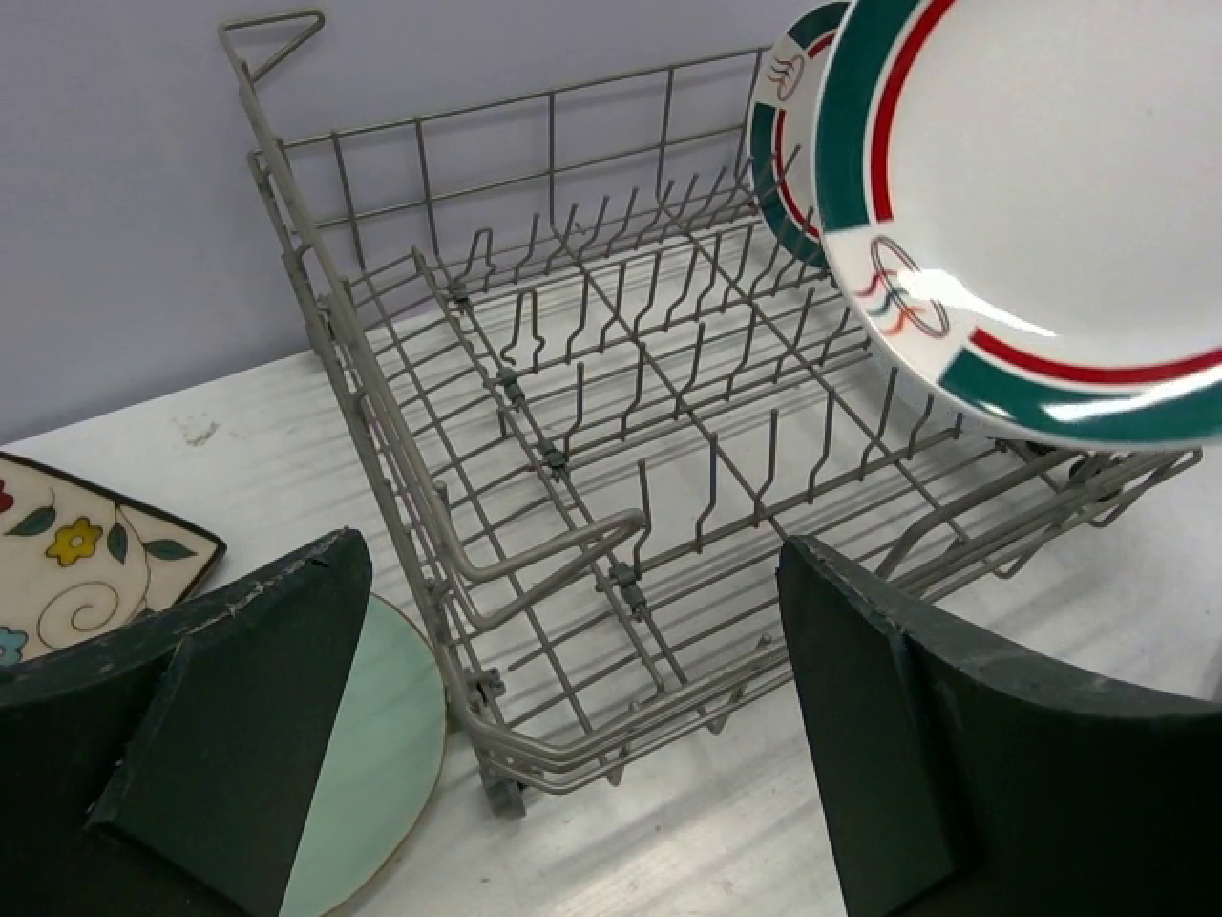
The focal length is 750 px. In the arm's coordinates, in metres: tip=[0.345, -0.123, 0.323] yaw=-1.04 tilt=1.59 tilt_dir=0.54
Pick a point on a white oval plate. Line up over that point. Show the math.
White oval plate: pixel (1020, 161)
Where the gripper would land: (564, 887)
Error right in the picture ≈ 0.146 m
Error up in the picture ≈ 0.159 m
Picture right, in the arm's axes = (cos(yaw), sin(yaw)) = (cos(-1.04), sin(-1.04)) = (0.506, -0.862)
Picture up, in the arm's axes = (-sin(yaw), cos(yaw)) = (0.862, 0.506)
Move = error right × picture right + error up × picture up = 0.146 × (0.506, -0.862) + 0.159 × (0.862, 0.506) = (0.211, -0.045) m
New position = tip + move = (0.345, -0.123) + (0.211, -0.045) = (0.556, -0.168) m
Distance to move = √(0.211² + (-0.045)²) = 0.216 m
Already lined up (within 0.02 m)? 0.216 ≥ 0.02, so no
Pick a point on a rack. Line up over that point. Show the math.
Rack: pixel (604, 392)
Where the gripper would land: (564, 887)
Error right in the picture ≈ 0.018 m
Error up in the picture ≈ 0.344 m
Picture right, in the arm's axes = (cos(yaw), sin(yaw)) = (cos(-1.04), sin(-1.04)) = (0.506, -0.862)
Picture up, in the arm's axes = (-sin(yaw), cos(yaw)) = (0.862, 0.506)
Move = error right × picture right + error up × picture up = 0.018 × (0.506, -0.862) + 0.344 × (0.862, 0.506) = (0.306, 0.159) m
New position = tip + move = (0.345, -0.123) + (0.306, 0.159) = (0.651, 0.036) m
Distance to move = √(0.306² + 0.159²) = 0.345 m
Already lined up (within 0.02 m)? 0.345 ≥ 0.02, so no
